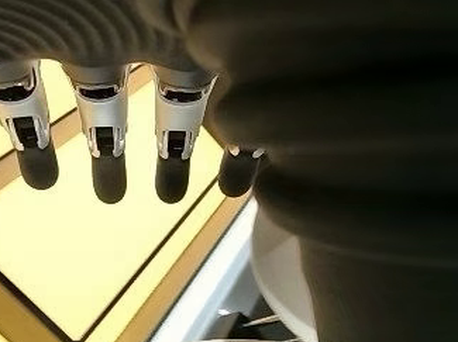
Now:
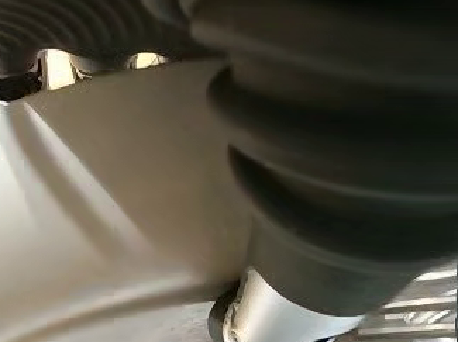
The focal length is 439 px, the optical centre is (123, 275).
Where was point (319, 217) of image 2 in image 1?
on the gripper
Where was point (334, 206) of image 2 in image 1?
on the gripper
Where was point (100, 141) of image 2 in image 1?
out of view
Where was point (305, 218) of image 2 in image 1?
on the gripper
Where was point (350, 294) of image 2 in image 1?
on the gripper
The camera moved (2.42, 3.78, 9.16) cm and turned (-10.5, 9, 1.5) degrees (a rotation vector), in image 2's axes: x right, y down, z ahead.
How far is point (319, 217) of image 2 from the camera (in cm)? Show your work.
Match in image 1: it moves with the camera, so can't triangulate
Estimated depth: about 6.2 cm
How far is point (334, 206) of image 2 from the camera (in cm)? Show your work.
Match in image 1: it moves with the camera, so can't triangulate
Estimated depth: about 6.1 cm
